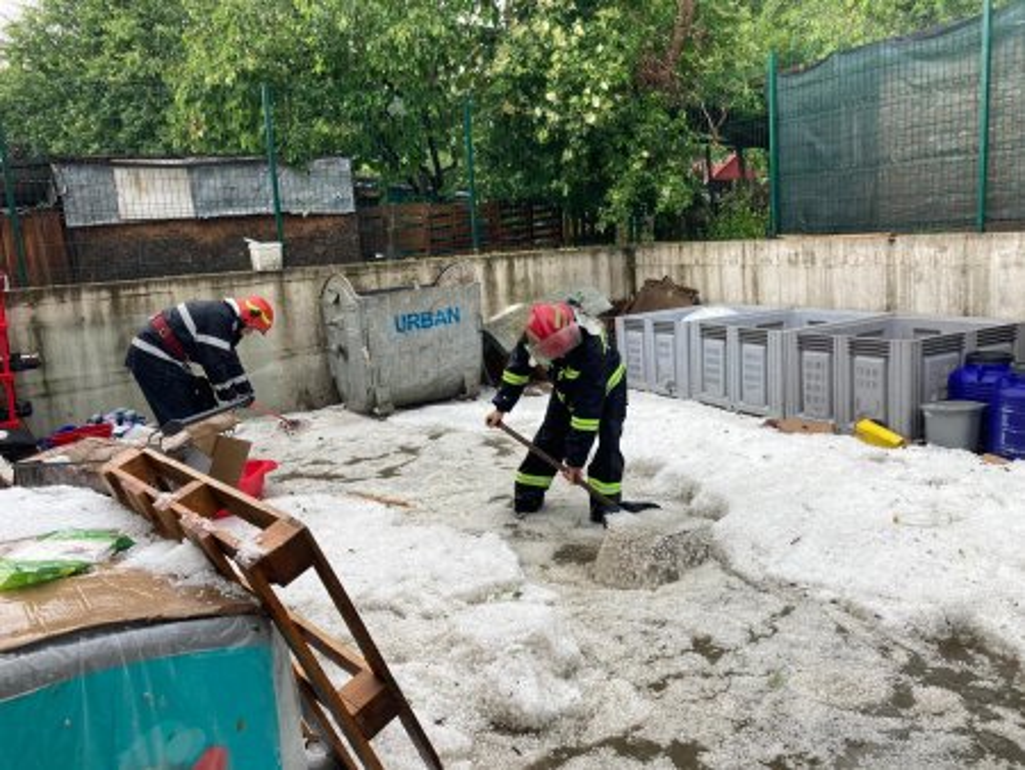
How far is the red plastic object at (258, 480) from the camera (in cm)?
610.0
